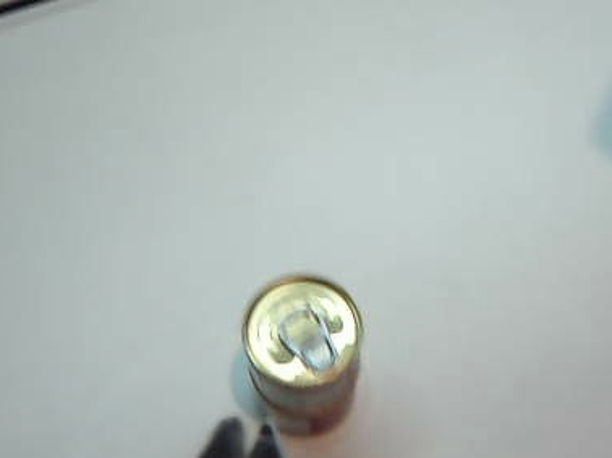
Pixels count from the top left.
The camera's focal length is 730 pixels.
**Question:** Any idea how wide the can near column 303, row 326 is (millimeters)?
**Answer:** ~49 millimeters

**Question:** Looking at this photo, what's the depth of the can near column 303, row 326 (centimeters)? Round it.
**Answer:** ~33 centimeters

